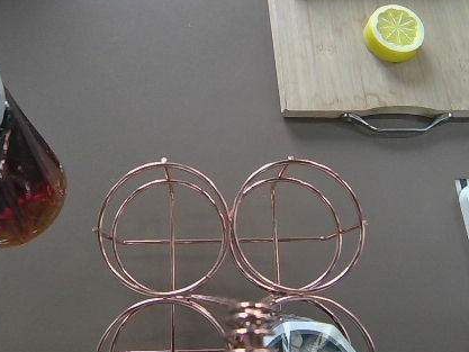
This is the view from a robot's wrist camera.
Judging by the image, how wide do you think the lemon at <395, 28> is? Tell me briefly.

Around 6.1 cm, I'd say.

